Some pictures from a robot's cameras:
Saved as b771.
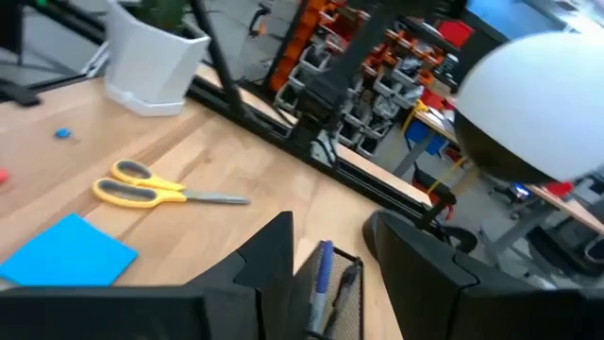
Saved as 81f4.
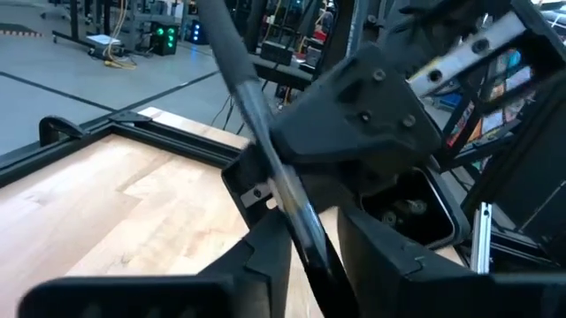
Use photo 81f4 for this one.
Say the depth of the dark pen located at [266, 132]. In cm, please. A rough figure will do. 9 cm
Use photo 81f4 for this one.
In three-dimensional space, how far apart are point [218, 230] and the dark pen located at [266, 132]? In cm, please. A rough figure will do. 36 cm
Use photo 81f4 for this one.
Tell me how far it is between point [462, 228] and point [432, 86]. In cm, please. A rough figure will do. 7 cm
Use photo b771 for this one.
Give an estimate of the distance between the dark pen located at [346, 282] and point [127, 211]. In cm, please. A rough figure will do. 26 cm
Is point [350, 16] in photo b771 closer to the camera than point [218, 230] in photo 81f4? No
